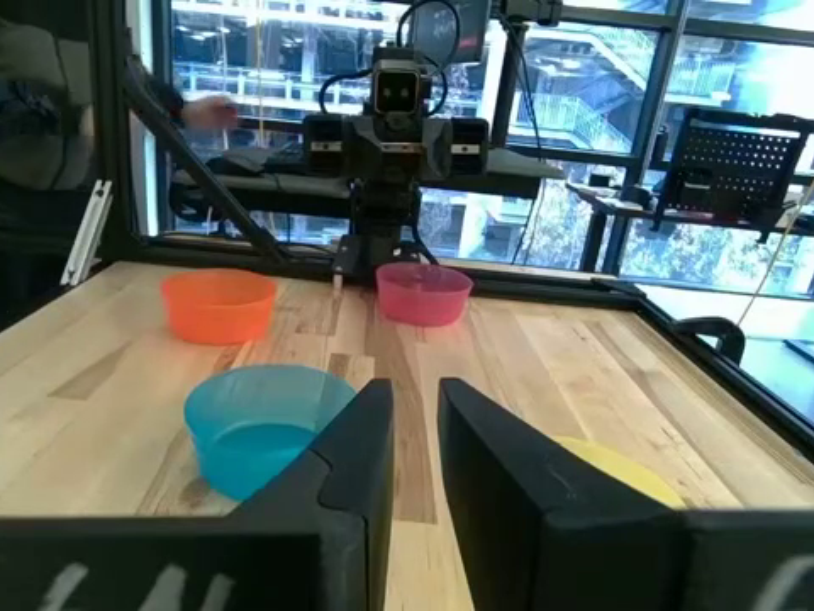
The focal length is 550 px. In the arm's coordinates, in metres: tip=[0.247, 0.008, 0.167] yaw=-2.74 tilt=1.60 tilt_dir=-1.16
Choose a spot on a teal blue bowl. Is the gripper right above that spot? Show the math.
Teal blue bowl: pixel (263, 408)
Going straight down, the gripper lands: below the image
Offset right in the image ≈ -0.072 m
Offset up in the image ≈ 0.267 m
Image right, in the arm's axes = (cos(yaw), sin(yaw)) = (cos(-2.74), sin(-2.74)) = (-0.920, -0.391)
Image up, in the arm's axes = (-sin(yaw), cos(yaw)) = (0.391, -0.920)
Move = offset right × image right + offset up × image up = -0.072 × (-0.920, -0.391) + 0.267 × (0.391, -0.920) = (0.171, -0.217) m
Target = tip + move = (0.247, 0.008) + (0.171, -0.217) = (0.418, -0.209) m
Distance to move = √(0.171² + (-0.217)²) = 0.276 m
Lined up (within 0.02 m)? 0.276 ≥ 0.02, so no
